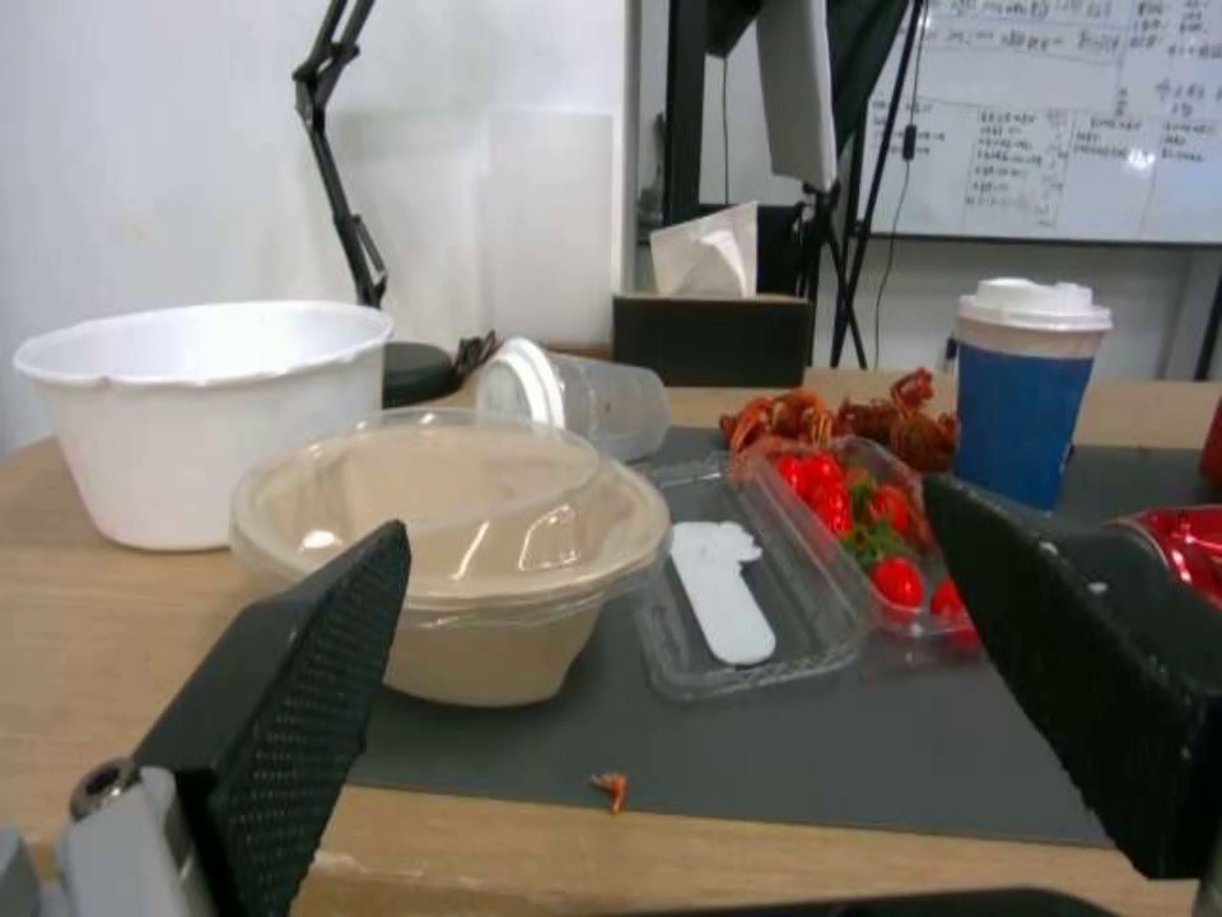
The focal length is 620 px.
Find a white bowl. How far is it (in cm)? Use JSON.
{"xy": [172, 399], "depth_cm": 34.7}
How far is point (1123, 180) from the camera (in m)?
2.331
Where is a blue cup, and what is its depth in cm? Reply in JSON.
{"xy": [1029, 335], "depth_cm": 37.4}
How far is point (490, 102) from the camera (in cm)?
76.6
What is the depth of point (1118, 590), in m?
0.078
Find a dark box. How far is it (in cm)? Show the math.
Pixel: (698, 341)
Endpoints: (612, 340), (810, 340)
Span in the image = 810 - 612 = 198 px
True span ≈ 22.6 cm
Distance from the camera = focal length × true span / span in the image = 620 × 22.6 / 198 = 70.8 cm
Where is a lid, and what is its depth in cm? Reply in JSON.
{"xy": [519, 383], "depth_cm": 40.6}
